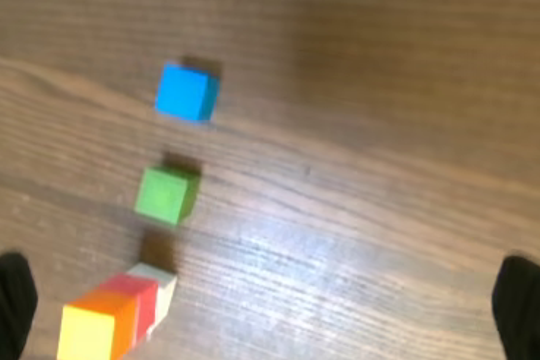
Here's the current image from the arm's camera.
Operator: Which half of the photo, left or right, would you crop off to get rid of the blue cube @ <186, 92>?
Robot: left
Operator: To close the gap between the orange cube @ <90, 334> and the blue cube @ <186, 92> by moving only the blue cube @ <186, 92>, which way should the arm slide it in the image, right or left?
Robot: left
